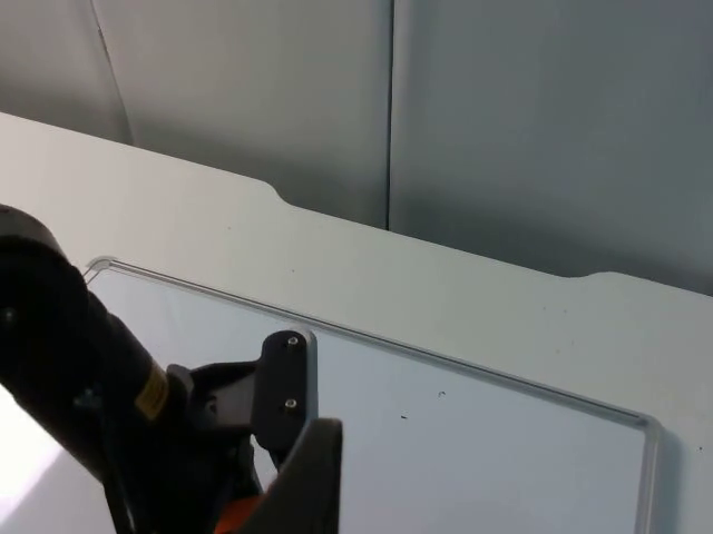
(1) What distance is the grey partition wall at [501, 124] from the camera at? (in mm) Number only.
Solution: 702
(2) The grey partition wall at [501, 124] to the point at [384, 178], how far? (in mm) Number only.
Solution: 169
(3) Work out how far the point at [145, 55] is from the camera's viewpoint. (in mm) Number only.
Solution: 848
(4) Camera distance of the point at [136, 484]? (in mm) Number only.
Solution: 311
